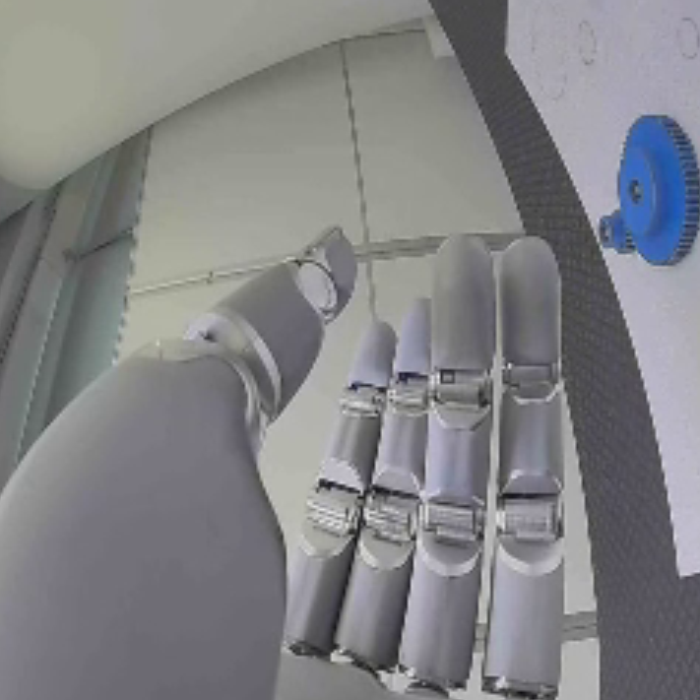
The surface at <51, 205> and the surface at <314, 178> are 135 centimetres apart.
Comparing the surface at <323, 149> with the surface at <574, 559>, the object at greater depth is the surface at <323, 149>.
Seen from the camera, the surface at <51, 205> lies at a depth of 159 centimetres.
The camera's distance to the surface at <314, 178> comes out to 131 centimetres.
As the crow flies, the surface at <574, 559> to the surface at <518, 84> is 87 centimetres.
The camera's distance to the surface at <589, 376> comes out to 33 centimetres.
The distance between the lens and the surface at <577, 296> is 33 centimetres.
The surface at <518, 84> is at a depth of 37 centimetres.
